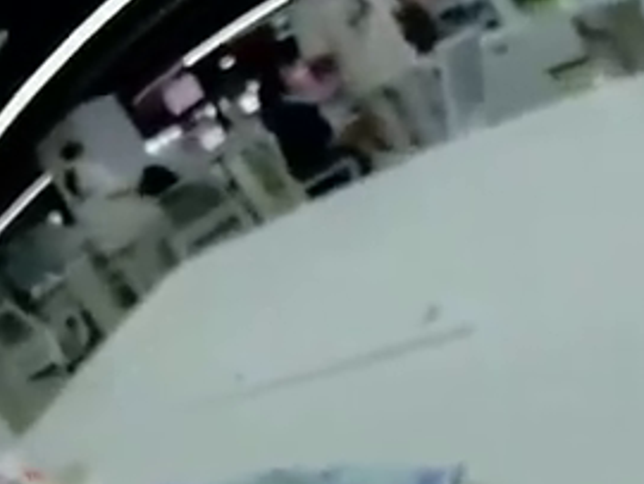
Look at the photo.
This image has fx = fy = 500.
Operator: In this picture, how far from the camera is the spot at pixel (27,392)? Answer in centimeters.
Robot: I'd say 292.0cm.
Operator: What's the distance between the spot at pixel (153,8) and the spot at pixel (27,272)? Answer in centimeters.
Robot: Looks like 294.2cm.
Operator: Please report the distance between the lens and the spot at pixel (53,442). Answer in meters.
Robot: Looks like 0.602m.
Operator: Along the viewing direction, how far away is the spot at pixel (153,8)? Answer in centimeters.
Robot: It's 449.1cm away.
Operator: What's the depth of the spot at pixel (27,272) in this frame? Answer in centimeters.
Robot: Approximately 447.5cm.
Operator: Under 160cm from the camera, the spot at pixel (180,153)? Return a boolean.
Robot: False
